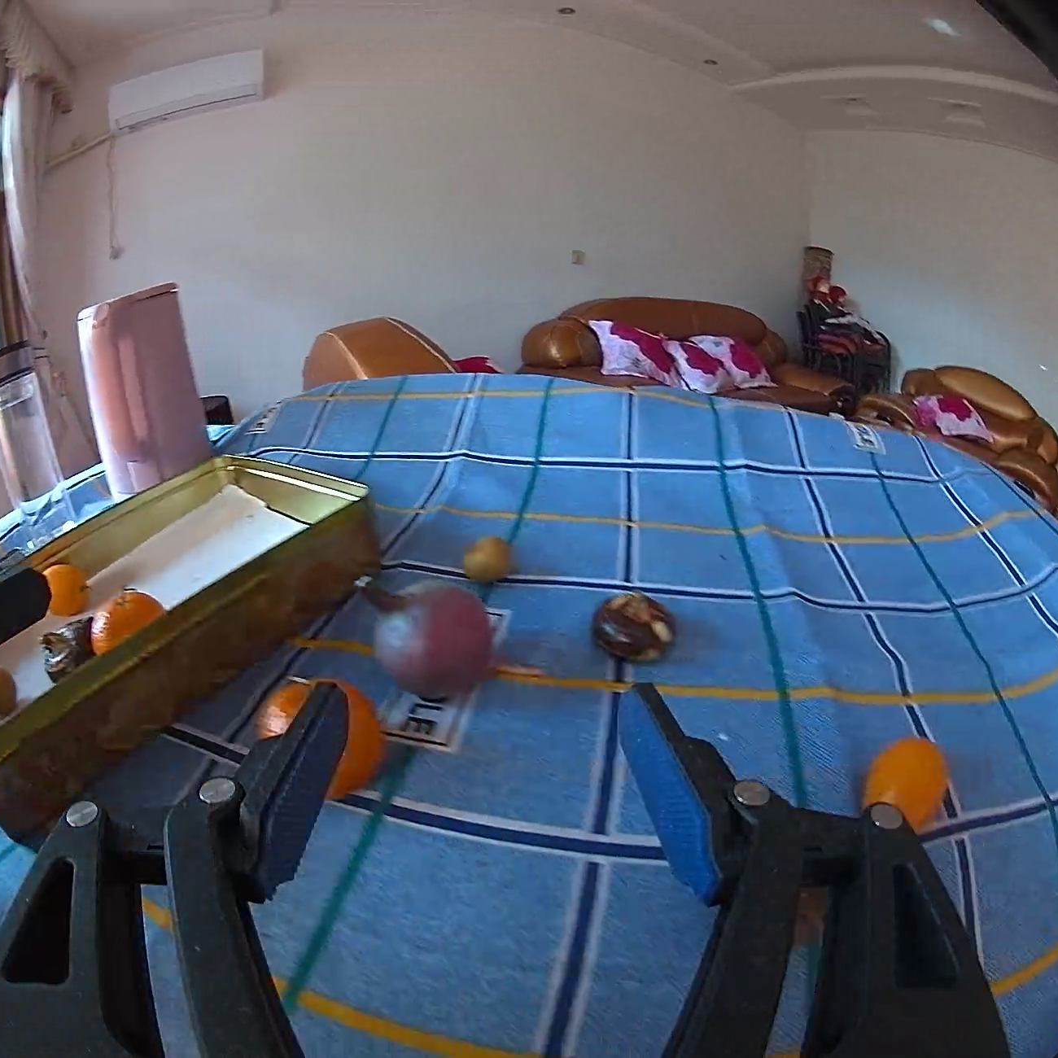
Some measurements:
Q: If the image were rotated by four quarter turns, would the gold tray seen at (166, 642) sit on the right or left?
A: left
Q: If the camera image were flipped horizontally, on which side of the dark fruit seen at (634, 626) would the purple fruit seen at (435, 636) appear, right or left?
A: right
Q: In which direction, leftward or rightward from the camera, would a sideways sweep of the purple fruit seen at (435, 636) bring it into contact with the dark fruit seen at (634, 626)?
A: rightward
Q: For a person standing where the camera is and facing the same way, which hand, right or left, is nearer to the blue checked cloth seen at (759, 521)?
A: right
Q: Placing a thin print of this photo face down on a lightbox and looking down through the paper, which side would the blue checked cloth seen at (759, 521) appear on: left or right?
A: left
